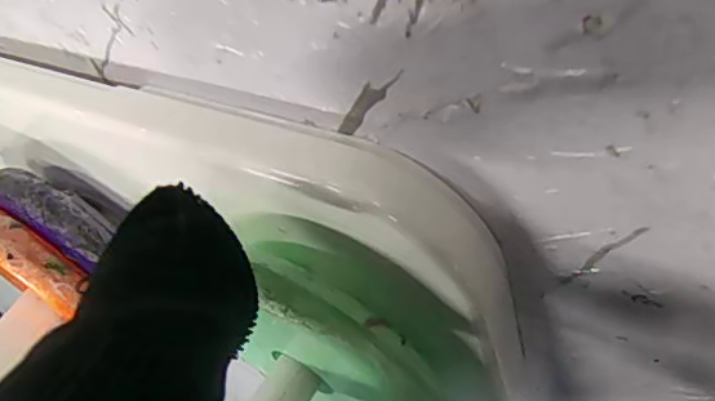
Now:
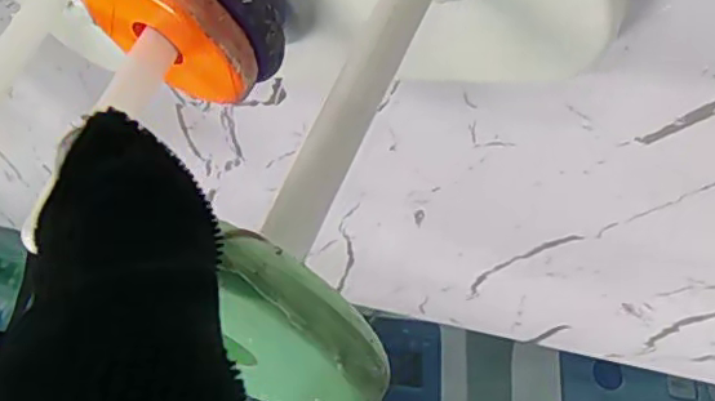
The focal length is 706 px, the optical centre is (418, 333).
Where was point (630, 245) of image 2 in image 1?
out of view
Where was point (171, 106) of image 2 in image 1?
hidden
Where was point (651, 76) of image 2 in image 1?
out of view
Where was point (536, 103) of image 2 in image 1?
hidden
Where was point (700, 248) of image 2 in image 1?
out of view
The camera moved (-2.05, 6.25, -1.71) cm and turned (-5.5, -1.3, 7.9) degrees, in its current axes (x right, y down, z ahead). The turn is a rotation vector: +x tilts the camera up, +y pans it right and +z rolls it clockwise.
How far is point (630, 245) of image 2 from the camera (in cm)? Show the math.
Match in image 1: out of view, so can't triangulate
Depth by eye ~ 25.2 cm
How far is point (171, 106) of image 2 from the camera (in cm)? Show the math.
Match in image 1: hidden, so can't triangulate
Depth by eye ~ 30.5 cm
